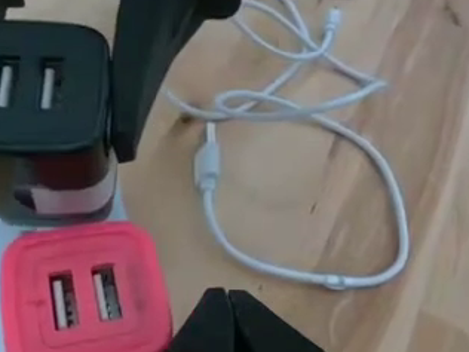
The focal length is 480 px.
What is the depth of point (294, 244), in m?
0.20
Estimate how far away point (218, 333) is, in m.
0.08
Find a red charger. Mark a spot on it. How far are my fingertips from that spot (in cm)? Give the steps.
Where the fingertips would meet: at (228, 312), depth ≈ 11.0 cm
Red charger: at (85, 299), depth ≈ 9.6 cm
Ahead = object depth - fingertip depth = 9.6 - 11.0 = -1.4 cm
Right of the fingertips ≈ -3.0 cm
Down from the fingertips ≈ -0.5 cm
Straight-line distance = √(ahead² + right² + down²) = √((-1.4)² + (-3.0)² + (-0.5)²) = 3.3 cm
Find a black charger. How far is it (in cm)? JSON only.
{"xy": [25, 91], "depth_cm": 9.3}
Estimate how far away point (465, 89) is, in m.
0.27
